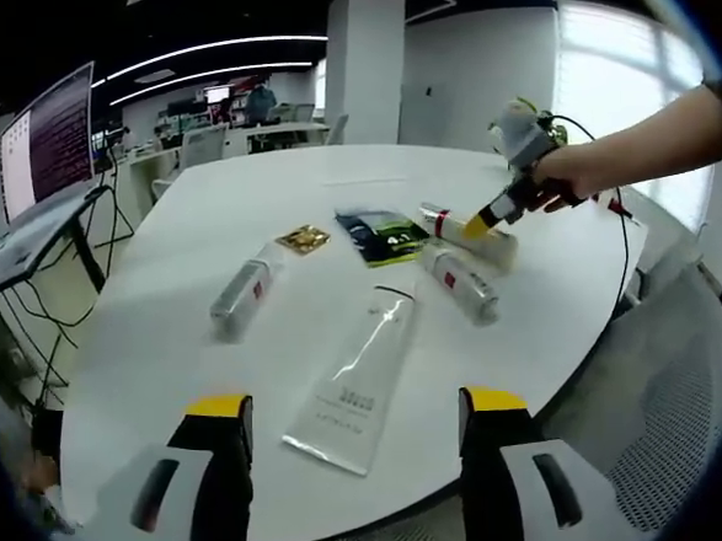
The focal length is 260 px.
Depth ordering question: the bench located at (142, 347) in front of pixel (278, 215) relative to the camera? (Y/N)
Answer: Y.
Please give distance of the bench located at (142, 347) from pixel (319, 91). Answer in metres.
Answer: 6.17 metres.
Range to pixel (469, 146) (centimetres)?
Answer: 272 centimetres.
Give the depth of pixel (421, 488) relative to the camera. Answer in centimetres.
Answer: 12 centimetres.
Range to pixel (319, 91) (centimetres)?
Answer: 478 centimetres.
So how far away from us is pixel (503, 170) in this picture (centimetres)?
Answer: 102 centimetres.
